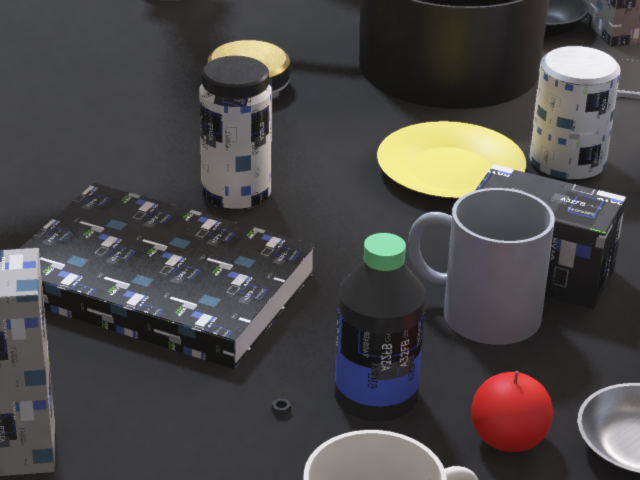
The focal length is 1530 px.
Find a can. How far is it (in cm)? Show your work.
Location: (574, 113)
Edge pixels: (535, 109), (612, 118)
Apparent size = √((612 − 535)² + (118 − 109)²) = 78 px
True size ≈ 7.2 cm
Distance = focal length × true size ÷ apparent size = 1530 × 7.2 ÷ 78 = 141.2 cm
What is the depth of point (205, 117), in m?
1.36
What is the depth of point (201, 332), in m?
1.20
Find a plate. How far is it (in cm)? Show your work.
Location: (446, 157)
Edge pixels: (378, 160), (525, 160)
Apparent size = 525 − 378 = 147 px
True size ≈ 14.1 cm
Distance = focal length × true size ÷ apparent size = 1530 × 14.1 ÷ 147 = 146.8 cm
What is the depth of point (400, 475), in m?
0.99
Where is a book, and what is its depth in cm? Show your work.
Location: (168, 273)
Edge pixels: (31, 238), (283, 309)
Apparent size = √((283 − 31)² + (309 − 238)²) = 262 px
True size ≈ 22.5 cm
Distance = focal length × true size ÷ apparent size = 1530 × 22.5 ÷ 262 = 131.4 cm
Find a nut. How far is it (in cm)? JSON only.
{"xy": [280, 410], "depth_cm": 116.0}
